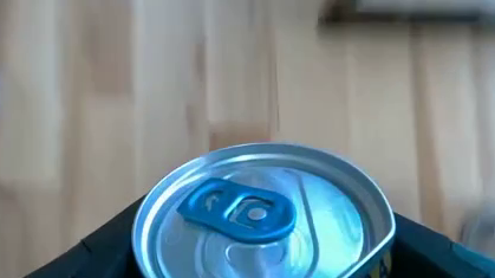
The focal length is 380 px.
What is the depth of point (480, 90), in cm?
26.2
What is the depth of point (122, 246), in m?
0.071
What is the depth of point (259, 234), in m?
0.072
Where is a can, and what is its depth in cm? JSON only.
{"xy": [264, 227], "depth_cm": 7.4}
